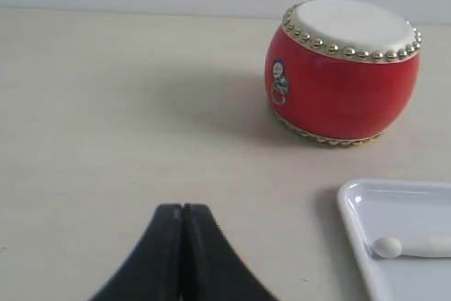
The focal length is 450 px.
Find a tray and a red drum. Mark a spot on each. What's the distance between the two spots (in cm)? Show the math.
Tray: pixel (408, 288), depth: about 31.1 cm
Red drum: pixel (343, 57), depth: about 38.1 cm
Gap across the image: about 16.9 cm
Depth gap = 38.1 - 31.1 = 7.0 cm
Distance = sqrt(gap across the image^2 + depth gap^2) = sqrt(16.9^2 + 7.0^2) = 18.3 cm
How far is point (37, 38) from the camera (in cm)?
59.6
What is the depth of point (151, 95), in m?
0.497
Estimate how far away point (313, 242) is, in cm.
34.1
